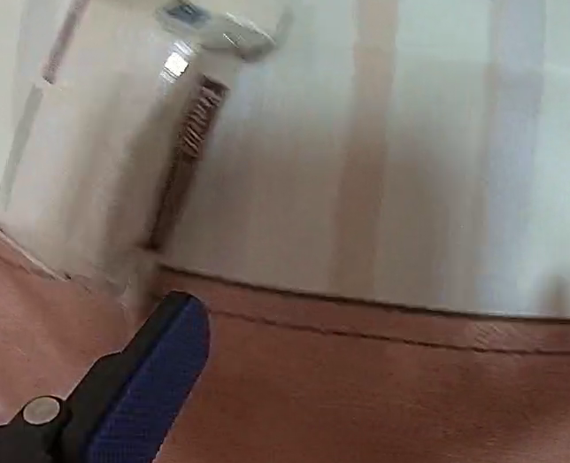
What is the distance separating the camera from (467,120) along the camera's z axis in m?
0.145

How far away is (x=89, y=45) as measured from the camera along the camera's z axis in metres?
0.164

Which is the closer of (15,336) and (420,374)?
(420,374)

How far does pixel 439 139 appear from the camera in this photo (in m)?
0.147

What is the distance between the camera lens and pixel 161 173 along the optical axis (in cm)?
16.7

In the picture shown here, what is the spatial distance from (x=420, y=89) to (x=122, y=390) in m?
0.112

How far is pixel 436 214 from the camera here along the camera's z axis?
0.151 meters

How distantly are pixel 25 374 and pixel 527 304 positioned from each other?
18.9 cm

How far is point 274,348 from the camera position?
0.172m

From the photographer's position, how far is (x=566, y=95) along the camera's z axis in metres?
0.136

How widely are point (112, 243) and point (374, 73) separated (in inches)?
3.81

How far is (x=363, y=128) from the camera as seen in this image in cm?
15.2

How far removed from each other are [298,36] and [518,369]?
4.79 inches

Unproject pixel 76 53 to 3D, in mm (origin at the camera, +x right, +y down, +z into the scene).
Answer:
(-71, -54, 164)

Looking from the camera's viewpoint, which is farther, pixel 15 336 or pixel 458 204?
pixel 15 336

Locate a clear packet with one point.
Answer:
(135, 123)

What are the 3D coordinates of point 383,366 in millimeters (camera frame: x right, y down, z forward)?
(29, 43, 165)

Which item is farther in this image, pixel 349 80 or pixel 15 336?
pixel 15 336
